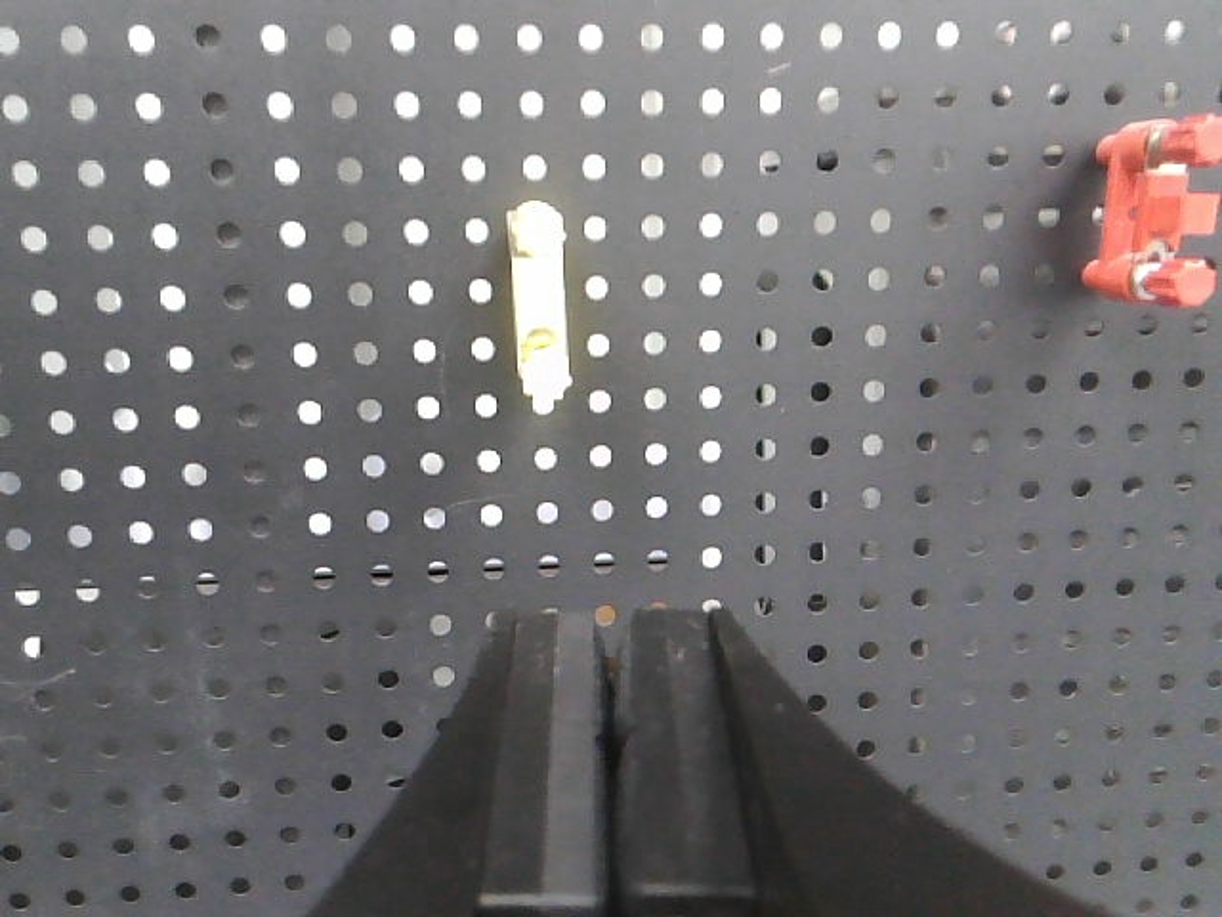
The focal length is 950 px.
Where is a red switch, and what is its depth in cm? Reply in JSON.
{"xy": [1152, 209], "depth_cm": 24.3}
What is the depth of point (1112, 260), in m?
0.259
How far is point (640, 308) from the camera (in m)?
0.264
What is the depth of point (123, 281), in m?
0.251
